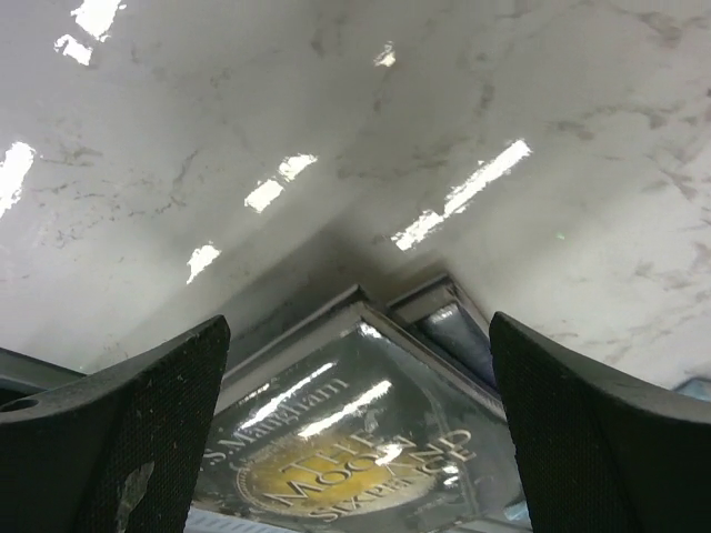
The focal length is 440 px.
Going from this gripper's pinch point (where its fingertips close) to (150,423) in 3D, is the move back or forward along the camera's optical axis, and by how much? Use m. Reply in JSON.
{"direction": "back", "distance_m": 0.054}

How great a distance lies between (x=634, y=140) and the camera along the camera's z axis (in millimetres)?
146

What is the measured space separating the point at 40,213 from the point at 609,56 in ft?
0.586

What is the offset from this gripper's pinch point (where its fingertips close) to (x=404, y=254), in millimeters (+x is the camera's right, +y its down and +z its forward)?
(18, -24, 18)

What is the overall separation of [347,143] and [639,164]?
0.345ft

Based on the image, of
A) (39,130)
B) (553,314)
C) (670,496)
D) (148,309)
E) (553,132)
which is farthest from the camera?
(553,314)

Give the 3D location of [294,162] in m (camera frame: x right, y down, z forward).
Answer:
(-0.021, -0.033, 0.135)

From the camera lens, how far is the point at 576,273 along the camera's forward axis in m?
0.188

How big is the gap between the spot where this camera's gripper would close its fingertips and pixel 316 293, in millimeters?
32

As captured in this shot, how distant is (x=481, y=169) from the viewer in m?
0.146

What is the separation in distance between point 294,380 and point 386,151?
8.4 centimetres

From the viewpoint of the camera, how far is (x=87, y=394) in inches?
3.25

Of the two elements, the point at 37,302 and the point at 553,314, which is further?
the point at 553,314

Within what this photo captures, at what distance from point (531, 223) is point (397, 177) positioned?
59 mm

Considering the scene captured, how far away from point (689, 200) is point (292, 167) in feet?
0.502

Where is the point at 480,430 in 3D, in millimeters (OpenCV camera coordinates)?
(54, 74, 198)

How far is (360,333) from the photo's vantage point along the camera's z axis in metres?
0.142

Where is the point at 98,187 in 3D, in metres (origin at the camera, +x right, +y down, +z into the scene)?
(-0.081, -0.025, 0.131)

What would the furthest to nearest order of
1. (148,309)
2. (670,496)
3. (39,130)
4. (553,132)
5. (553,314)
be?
(553,314) > (148,309) > (553,132) > (39,130) > (670,496)

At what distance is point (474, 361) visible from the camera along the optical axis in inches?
7.52

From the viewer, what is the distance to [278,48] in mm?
112

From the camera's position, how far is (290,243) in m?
0.156

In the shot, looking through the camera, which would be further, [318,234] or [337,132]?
[318,234]

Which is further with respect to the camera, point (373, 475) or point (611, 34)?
point (373, 475)

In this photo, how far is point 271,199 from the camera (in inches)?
5.62

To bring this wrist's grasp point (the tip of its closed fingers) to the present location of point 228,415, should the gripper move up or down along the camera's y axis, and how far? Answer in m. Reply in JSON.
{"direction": "down", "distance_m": 0.037}

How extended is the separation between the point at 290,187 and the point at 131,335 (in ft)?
0.320
